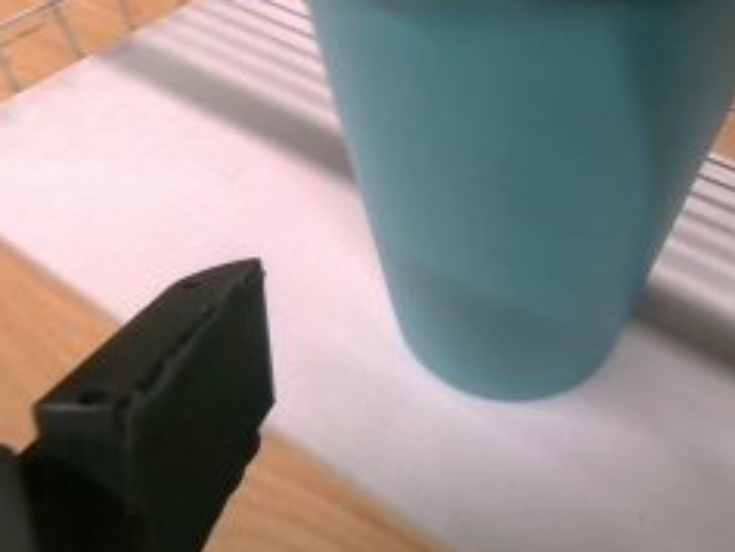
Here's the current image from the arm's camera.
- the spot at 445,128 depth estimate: 103mm
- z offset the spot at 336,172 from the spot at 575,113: 141mm
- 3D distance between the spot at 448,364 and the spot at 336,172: 93mm
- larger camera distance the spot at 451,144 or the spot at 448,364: the spot at 448,364
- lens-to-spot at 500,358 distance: 155mm
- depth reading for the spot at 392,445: 169mm
